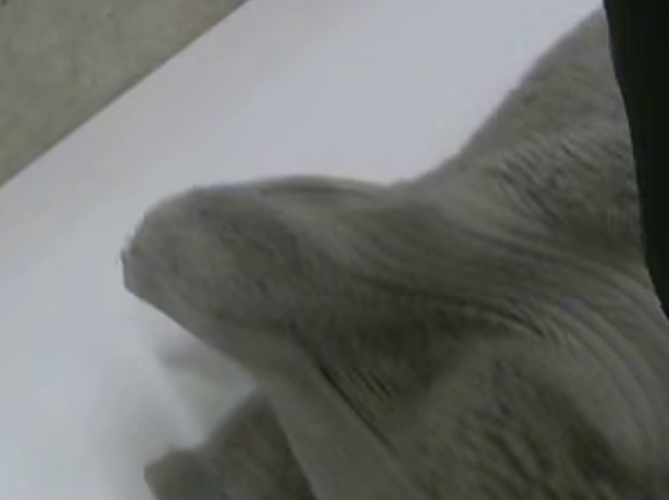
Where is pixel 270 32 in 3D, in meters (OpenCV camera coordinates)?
(-0.044, -0.148, 0.591)

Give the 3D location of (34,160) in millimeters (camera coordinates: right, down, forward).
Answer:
(-213, -64, 612)

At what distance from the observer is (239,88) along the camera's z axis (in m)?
0.555

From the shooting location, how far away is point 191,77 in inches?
23.47

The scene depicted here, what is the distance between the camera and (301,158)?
1.554 feet

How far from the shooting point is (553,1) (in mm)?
472

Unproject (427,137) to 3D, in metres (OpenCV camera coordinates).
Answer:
(0.046, -0.056, 0.437)

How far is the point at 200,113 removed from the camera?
1.824ft

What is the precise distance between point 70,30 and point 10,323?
0.230 meters

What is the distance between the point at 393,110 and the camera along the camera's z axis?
0.467 m

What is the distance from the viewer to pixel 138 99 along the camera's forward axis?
60.8 cm

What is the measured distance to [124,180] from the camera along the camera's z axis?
53.7cm

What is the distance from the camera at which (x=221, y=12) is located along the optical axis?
0.640 meters

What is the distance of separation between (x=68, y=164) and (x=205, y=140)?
0.375 feet
